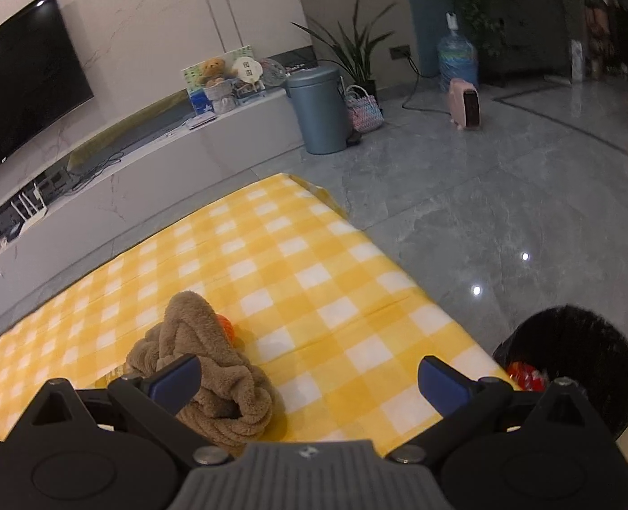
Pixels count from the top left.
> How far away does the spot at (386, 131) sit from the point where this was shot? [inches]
62.1 in.
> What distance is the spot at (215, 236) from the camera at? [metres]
0.425 m.
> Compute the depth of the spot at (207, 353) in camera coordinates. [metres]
0.204 m.
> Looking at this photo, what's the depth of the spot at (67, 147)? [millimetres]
1302 mm.
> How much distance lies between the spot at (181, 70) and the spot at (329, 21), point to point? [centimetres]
85.6 cm.
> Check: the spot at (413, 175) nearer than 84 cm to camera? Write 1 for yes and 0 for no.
0
